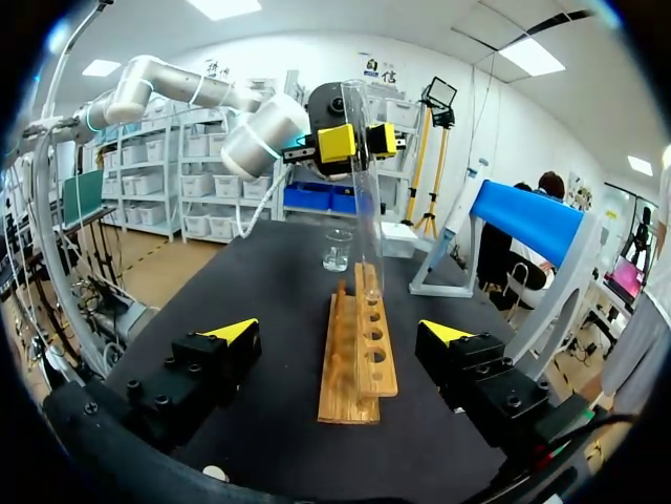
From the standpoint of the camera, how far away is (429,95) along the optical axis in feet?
4.397

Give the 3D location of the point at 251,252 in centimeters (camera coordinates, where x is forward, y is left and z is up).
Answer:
(54.7, 23.2, -1.7)

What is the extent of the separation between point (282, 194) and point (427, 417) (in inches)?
76.92

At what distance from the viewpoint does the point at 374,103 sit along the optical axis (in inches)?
63.86

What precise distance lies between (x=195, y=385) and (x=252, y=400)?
0.213 m

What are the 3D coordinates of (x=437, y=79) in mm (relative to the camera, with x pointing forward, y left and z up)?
(1226, -754, 1287)

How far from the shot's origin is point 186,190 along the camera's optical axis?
6.186 ft

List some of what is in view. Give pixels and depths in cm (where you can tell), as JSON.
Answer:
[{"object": "tube", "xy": [368, 209]}, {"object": "rack", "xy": [359, 347], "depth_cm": 20.5}, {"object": "small beaker", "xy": [338, 250]}]

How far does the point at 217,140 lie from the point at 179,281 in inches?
53.22

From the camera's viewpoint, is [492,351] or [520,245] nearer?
[492,351]

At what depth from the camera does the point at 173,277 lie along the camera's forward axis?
1520mm

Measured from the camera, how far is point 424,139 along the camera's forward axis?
5.289ft

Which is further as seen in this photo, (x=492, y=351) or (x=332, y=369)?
(x=332, y=369)

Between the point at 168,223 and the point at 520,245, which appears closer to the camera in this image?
the point at 520,245

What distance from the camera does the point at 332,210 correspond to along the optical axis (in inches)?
75.54

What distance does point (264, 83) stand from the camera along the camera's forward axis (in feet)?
5.172

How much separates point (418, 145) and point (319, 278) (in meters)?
1.662

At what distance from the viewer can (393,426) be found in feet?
0.606
